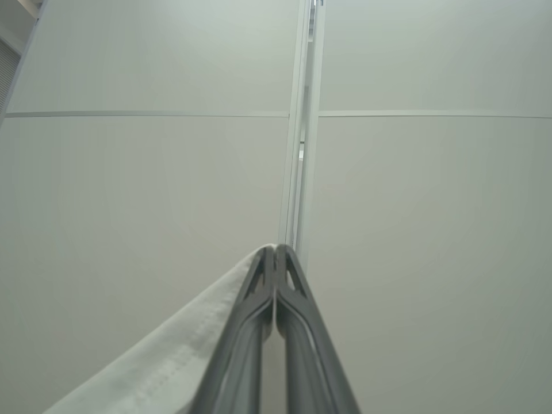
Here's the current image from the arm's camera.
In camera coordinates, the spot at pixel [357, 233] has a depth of 49.1 cm.
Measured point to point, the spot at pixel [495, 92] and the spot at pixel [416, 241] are 33.0 cm apart.
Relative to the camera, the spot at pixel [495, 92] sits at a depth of 53.9 cm.
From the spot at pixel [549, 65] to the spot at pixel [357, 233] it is 50.3 cm.
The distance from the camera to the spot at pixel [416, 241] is 47.2 cm.
